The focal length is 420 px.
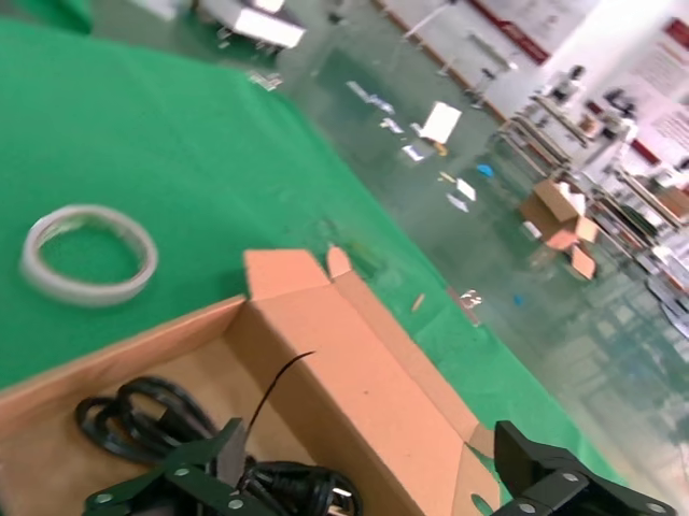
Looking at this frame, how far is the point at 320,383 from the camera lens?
0.327 m

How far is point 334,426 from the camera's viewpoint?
1.063 ft

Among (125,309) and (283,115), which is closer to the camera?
(125,309)

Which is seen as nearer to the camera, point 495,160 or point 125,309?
point 125,309

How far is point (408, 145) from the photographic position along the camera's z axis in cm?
370.2

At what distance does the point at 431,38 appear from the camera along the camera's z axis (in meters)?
6.406

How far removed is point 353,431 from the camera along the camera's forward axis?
318 mm

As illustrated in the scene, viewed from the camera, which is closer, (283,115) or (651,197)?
(283,115)

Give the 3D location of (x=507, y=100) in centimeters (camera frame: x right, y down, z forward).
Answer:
(235.7, -235.2, 614.6)

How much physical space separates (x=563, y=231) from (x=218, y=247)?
13.049 feet

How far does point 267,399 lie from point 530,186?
5.555 meters

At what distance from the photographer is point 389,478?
310 millimetres

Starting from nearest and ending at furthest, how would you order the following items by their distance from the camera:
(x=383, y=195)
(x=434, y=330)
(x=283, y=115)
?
(x=434, y=330)
(x=283, y=115)
(x=383, y=195)

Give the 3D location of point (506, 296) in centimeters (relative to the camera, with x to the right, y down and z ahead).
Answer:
(109.9, 24.5, 289.8)

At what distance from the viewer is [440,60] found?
6432 mm

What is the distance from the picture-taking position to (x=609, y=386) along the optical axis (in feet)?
9.917

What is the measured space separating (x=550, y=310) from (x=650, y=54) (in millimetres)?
4313

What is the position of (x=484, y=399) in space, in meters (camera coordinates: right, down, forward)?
(0.175, 0.176, 0.532)

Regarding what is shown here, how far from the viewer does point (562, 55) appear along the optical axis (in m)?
5.743

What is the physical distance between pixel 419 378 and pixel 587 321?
12.155 feet

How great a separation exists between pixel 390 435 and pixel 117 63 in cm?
55.5

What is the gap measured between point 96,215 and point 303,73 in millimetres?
3326

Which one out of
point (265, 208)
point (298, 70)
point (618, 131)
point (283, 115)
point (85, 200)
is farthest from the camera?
point (618, 131)
